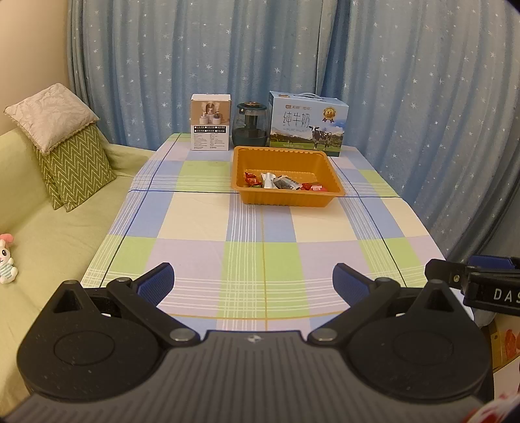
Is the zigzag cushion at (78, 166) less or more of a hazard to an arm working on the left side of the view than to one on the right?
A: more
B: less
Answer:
A: more
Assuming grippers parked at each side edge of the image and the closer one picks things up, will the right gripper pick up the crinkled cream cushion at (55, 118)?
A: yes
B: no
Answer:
B: no
